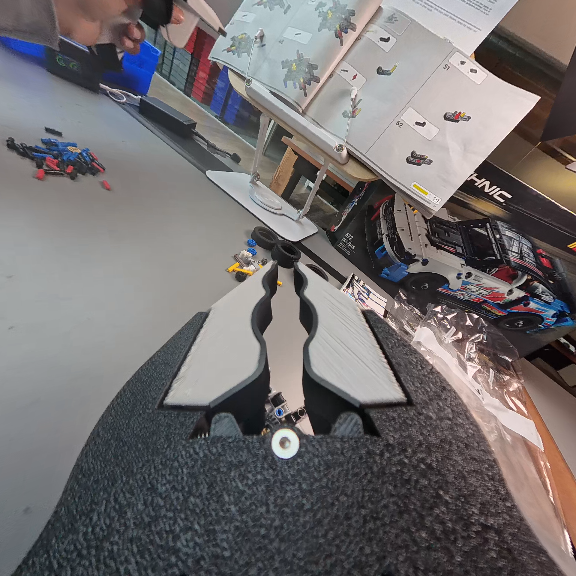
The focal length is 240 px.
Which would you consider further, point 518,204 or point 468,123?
point 518,204

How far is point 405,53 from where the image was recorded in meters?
0.347

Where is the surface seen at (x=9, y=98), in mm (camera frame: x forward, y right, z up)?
(317, -365, 249)

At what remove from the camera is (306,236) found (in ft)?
1.605

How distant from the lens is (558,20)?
225.1 centimetres

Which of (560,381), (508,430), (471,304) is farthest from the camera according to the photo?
(560,381)

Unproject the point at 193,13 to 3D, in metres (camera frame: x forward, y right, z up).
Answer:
(0.304, -0.119, 0.346)

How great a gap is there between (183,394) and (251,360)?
20 millimetres

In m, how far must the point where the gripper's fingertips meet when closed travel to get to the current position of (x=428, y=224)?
0.380

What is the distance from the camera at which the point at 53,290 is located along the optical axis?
17.5cm

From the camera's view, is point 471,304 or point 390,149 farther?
point 471,304

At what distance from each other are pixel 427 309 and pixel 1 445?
0.492m

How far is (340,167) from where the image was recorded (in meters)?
0.383

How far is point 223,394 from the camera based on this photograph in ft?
0.214

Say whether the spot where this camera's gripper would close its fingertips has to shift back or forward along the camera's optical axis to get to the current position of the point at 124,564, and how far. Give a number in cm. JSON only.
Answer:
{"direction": "back", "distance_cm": 11.5}

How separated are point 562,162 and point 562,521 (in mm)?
4349

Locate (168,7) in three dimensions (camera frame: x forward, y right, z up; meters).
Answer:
(0.286, -0.142, 0.331)

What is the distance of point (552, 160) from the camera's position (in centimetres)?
291.1

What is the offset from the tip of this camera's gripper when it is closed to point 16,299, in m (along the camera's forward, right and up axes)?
(0.007, -0.180, -0.022)

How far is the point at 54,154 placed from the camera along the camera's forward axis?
0.275 meters

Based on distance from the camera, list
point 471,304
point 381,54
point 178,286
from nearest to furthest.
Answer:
point 178,286
point 381,54
point 471,304

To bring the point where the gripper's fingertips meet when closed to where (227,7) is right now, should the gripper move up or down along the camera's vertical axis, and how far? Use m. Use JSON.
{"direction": "up", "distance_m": 4.033}

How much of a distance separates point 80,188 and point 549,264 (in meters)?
0.628

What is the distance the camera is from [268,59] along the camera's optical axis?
386mm

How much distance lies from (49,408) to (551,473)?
0.509 meters

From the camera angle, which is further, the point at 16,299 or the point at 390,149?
the point at 390,149
